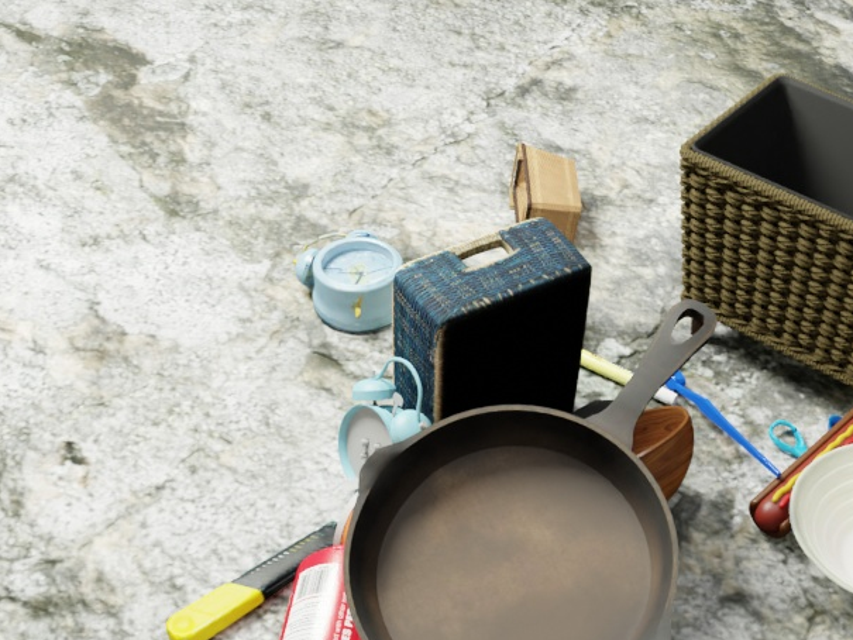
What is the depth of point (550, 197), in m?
1.286
